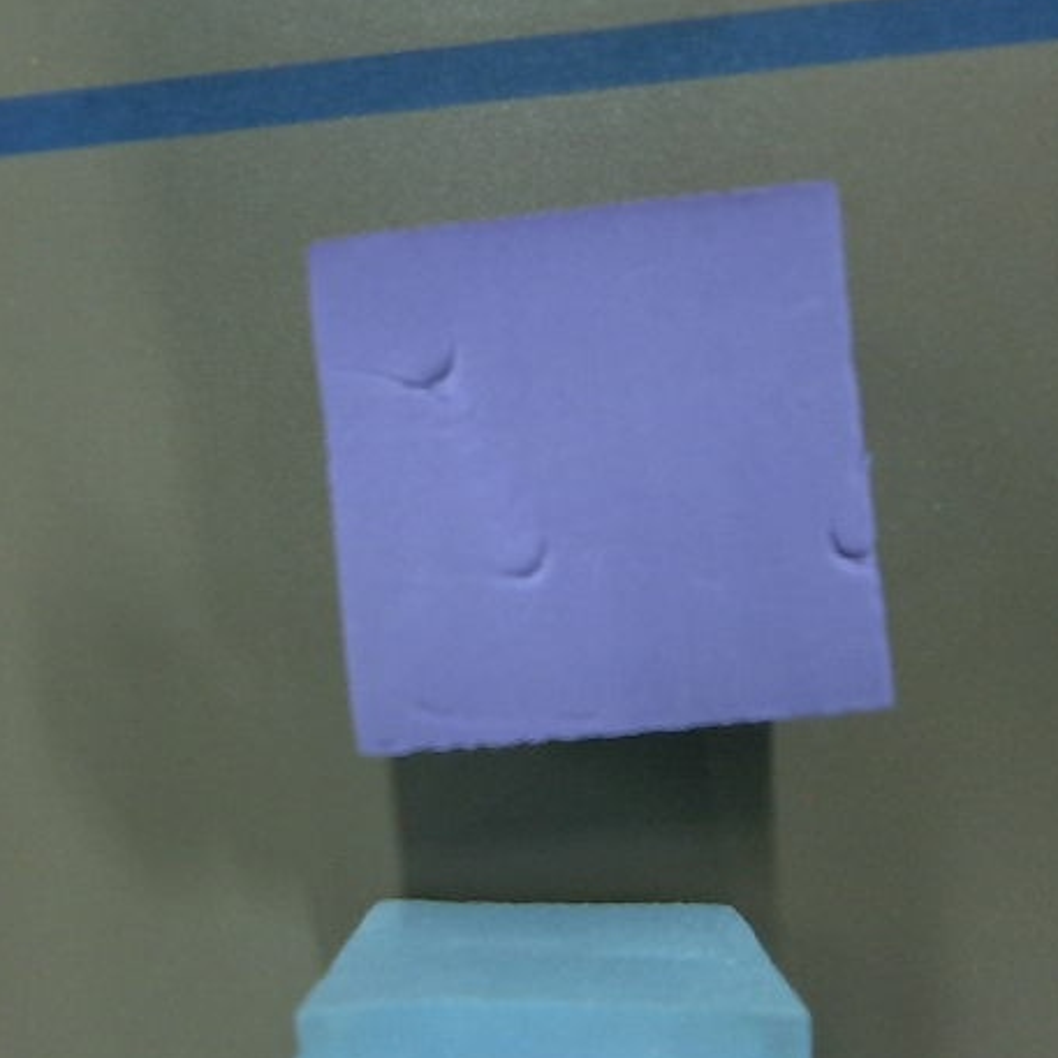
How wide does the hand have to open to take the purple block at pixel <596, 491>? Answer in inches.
2.4

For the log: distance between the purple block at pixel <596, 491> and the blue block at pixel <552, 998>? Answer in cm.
6.2

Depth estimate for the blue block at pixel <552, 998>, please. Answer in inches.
5.1

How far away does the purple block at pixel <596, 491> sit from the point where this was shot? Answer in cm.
12.0

